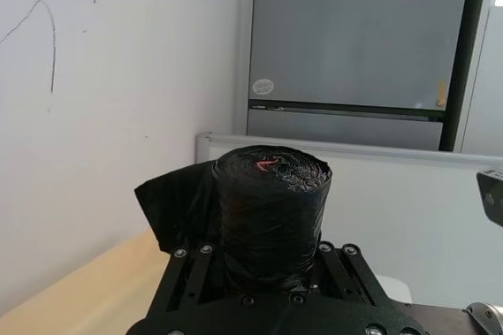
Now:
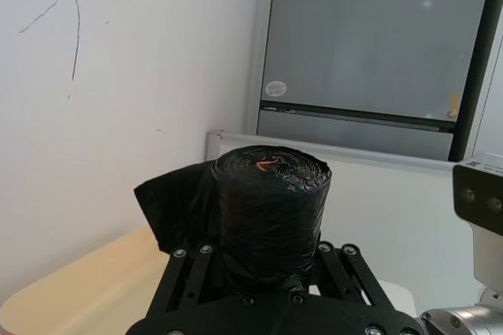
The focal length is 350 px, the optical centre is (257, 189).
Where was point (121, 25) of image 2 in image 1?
[99, 33]
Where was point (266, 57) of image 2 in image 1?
[252, 56]
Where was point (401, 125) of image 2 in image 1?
[391, 116]
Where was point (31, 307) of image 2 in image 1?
[22, 327]
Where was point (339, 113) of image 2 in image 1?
[327, 108]
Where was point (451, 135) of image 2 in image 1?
[440, 124]
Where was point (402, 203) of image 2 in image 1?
[395, 196]
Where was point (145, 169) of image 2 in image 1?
[134, 177]
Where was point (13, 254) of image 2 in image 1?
[1, 273]
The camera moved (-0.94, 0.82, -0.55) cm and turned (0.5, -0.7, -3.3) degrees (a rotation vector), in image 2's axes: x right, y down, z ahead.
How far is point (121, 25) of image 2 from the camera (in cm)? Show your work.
Match in image 1: (99, 33)
Lens distortion: small
Without the rotation = (99, 33) rotated by (-0.5, 0.7, 3.3) degrees = (114, 29)
Disparity in x = 114 - 121 = -7 px, too small to triangulate
Depth by eye ≈ 53.5 cm
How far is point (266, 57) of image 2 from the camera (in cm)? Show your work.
Match in image 1: (252, 56)
Lens distortion: small
Without the rotation = (252, 56) rotated by (-0.5, 0.7, 3.3) degrees = (264, 60)
Disparity in y = 60 - 57 = 3 px, too small to triangulate
Depth by eye ≈ 118.5 cm
